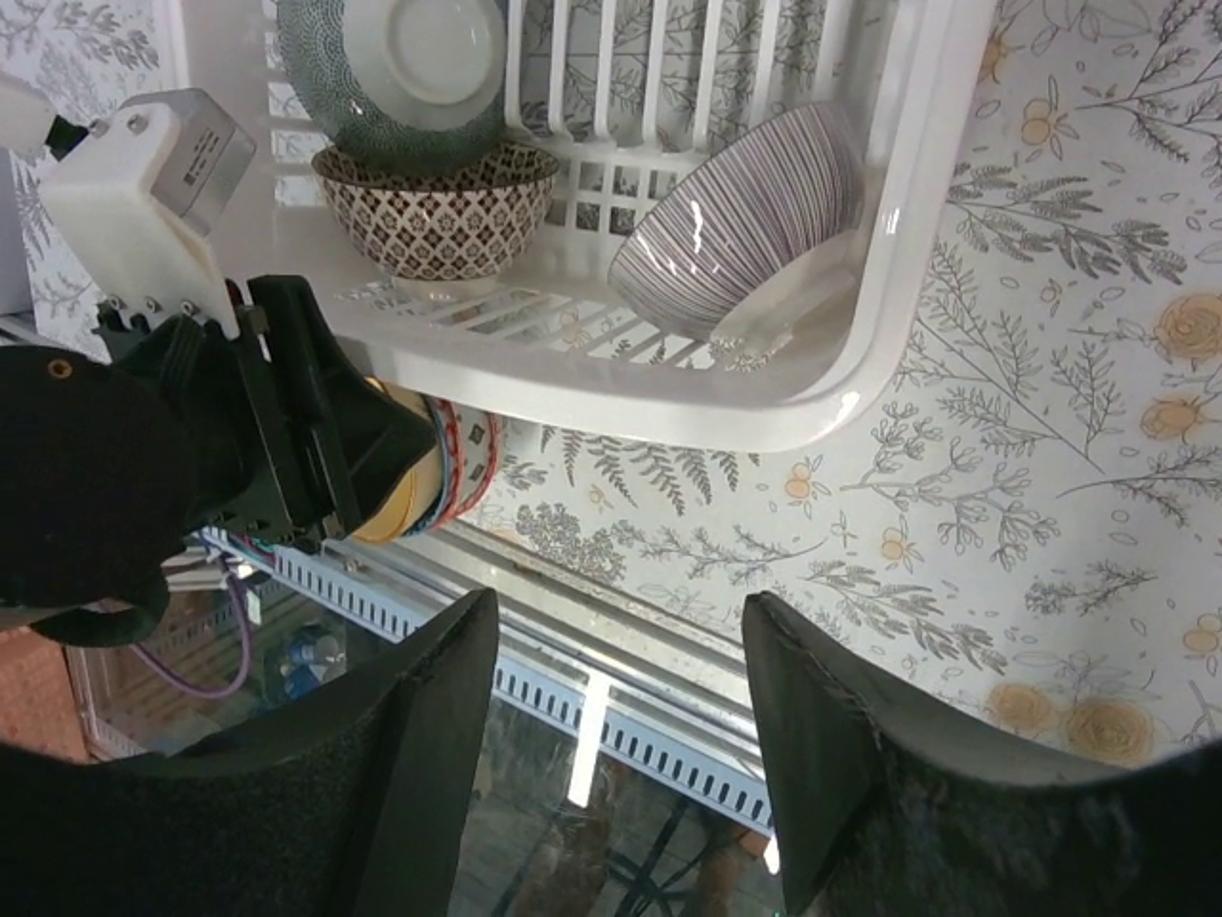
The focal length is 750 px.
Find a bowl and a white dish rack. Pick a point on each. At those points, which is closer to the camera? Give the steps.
Bowl: at (451, 230), depth ~ 32.6 cm
White dish rack: at (631, 86), depth ~ 37.3 cm
Compare the depths: 32.6 < 37.3
Answer: bowl
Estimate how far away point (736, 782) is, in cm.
48.8
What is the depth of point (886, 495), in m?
0.386
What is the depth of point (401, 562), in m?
0.559
